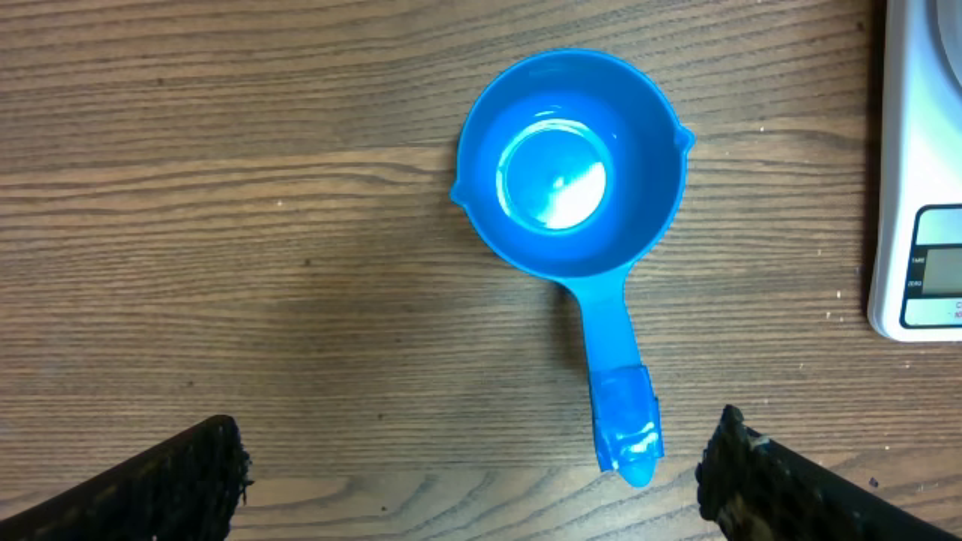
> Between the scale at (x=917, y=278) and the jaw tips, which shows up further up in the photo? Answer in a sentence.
The scale at (x=917, y=278) is further up in the photo.
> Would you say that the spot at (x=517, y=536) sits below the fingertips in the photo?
Yes.
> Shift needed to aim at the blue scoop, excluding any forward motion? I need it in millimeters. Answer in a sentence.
43 mm right and 26 mm up should do it.
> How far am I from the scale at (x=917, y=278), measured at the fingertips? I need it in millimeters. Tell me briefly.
Close to 229 mm.
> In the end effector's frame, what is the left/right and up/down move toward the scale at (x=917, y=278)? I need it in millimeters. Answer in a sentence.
To center the scale at (x=917, y=278) on the tool axis, the gripper moves 193 mm right and 25 mm down.
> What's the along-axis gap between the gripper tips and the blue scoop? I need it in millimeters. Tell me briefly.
Still 156 mm.
